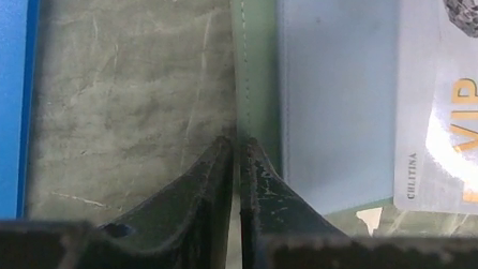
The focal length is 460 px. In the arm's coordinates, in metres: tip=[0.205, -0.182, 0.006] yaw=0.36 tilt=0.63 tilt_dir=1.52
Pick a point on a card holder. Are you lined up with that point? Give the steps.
Card holder: pixel (254, 25)
Spot straight below the gripper: (233, 140)
Error right in the image: about 0.007 m
Error up in the image: about 0.038 m
Image right, in the arm's axes = (cos(yaw), sin(yaw)) = (cos(0.36), sin(0.36)) = (0.936, 0.352)
Image up, in the arm's axes = (-sin(yaw), cos(yaw)) = (-0.352, 0.936)
Move = error right * image right + error up * image up = 0.007 * (0.936, 0.352) + 0.038 * (-0.352, 0.936) = (-0.007, 0.038) m
Goal = tip + move = (0.205, -0.182) + (-0.007, 0.038) = (0.198, -0.144) m
Length of the move = sqrt((-0.007)^2 + 0.038^2) = 0.039 m
Lined up (within 0.02 m)? 0.039 >= 0.02, so no
